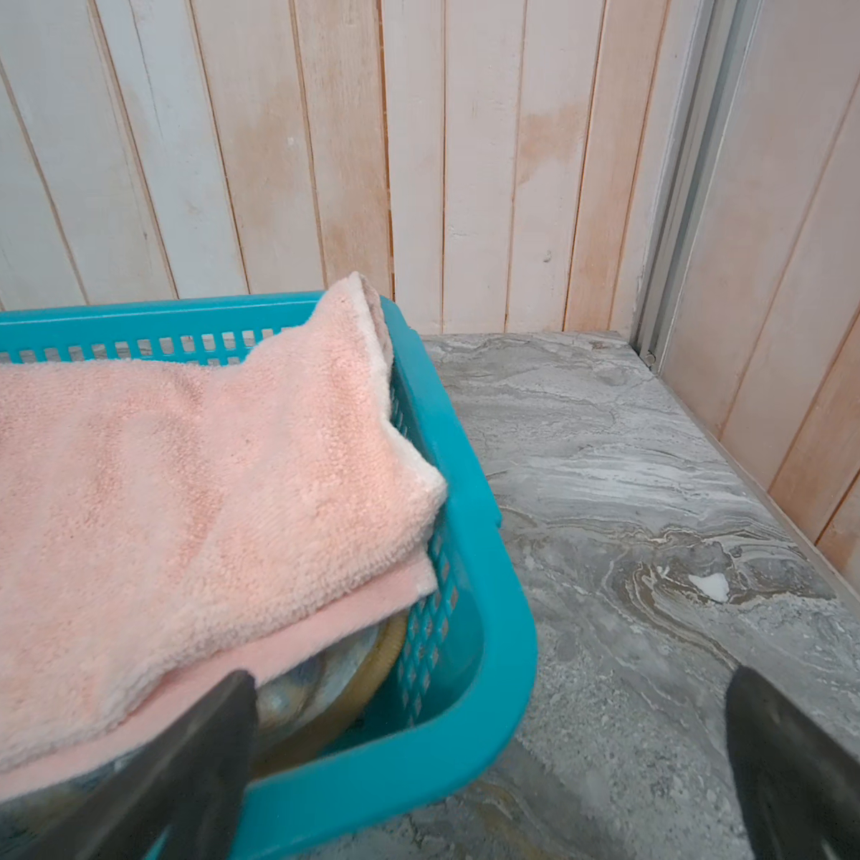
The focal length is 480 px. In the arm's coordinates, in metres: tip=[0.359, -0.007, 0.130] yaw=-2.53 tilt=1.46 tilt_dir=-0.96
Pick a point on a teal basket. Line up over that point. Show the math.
Teal basket: at (443, 714)
Going straight down, the gripper lands at: (481, 747)
Error right in the picture ≈ -0.009 m
Error up in the picture ≈ 0.006 m
Picture right, in the arm's axes = (cos(yaw), sin(yaw)) = (cos(-2.53), sin(-2.53)) = (-0.819, -0.574)
Picture up, in the arm's axes = (-sin(yaw), cos(yaw)) = (0.574, -0.819)
Move = error right * picture right + error up * picture up = -0.009 * (-0.819, -0.574) + 0.006 * (0.574, -0.819) = (0.011, 0.000) m
Target = tip + move = (0.359, -0.007) + (0.011, 0.000) = (0.370, -0.007) m
Length of the move = sqrt(0.011^2 + 0.000^2) = 0.011 m
Lined up to begin with (within 0.02 m)? 0.011 < 0.02, so yes
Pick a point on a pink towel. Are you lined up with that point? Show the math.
Pink towel: at (94, 521)
Going straight down, the gripper lands at: (481, 747)
Error right in the picture ≈ -0.160 m
Error up in the picture ≈ 0.098 m
Picture right, in the arm's axes = (cos(yaw), sin(yaw)) = (cos(-2.53), sin(-2.53)) = (-0.819, -0.574)
Picture up, in the arm's axes = (-sin(yaw), cos(yaw)) = (0.574, -0.819)
Move = error right * picture right + error up * picture up = -0.160 * (-0.819, -0.574) + 0.098 * (0.574, -0.819) = (0.187, 0.012) m
Target = tip + move = (0.359, -0.007) + (0.187, 0.012) = (0.546, 0.005) m
Length of the move = sqrt(0.187^2 + 0.012^2) = 0.187 m
Lined up (within 0.02 m)? 0.187 >= 0.02, so no
